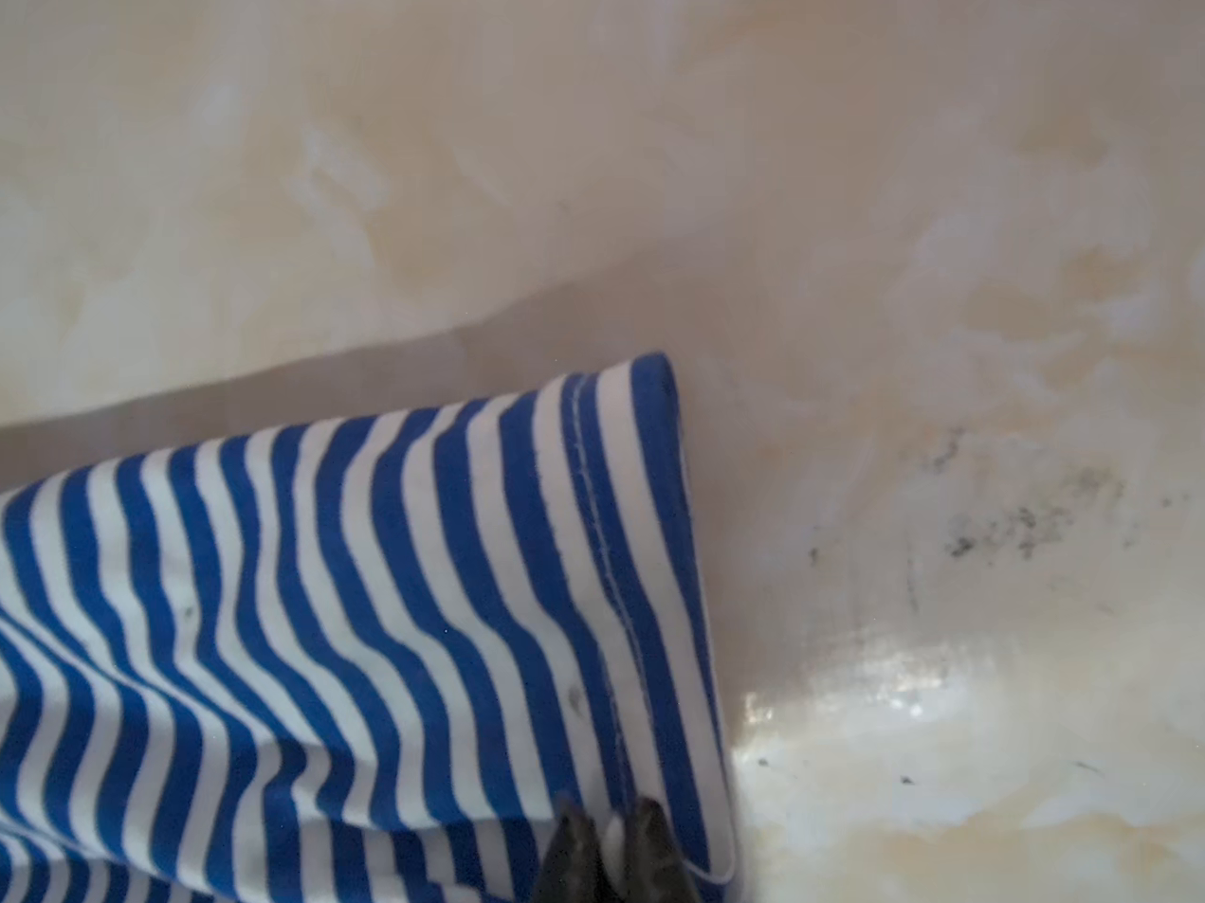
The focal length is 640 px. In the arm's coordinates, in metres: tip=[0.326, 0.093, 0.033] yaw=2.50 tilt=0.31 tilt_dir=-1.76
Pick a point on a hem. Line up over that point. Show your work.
Hem: pixel (635, 543)
Spot straight below the gripper: (609, 801)
Gap right in the image: about 0.004 m
Gap up in the image: about 0.041 m
Image right, in the arm's axes = (cos(yaw), sin(yaw)) = (cos(2.50), sin(2.50)) = (-0.801, 0.598)
Image up, in the arm's axes = (-sin(yaw), cos(yaw)) = (-0.598, -0.801)
Move = gap right * image right + gap up * image up = 0.004 * (-0.801, 0.598) + 0.041 * (-0.598, -0.801) = (-0.028, -0.030) m
Goal = tip + move = (0.326, 0.093) + (-0.028, -0.030) = (0.298, 0.063) m
Length of the move = sqrt((-0.028)^2 + (-0.030)^2) = 0.041 m
Lined up before moving (within 0.02 m)? 0.041 >= 0.02, so no
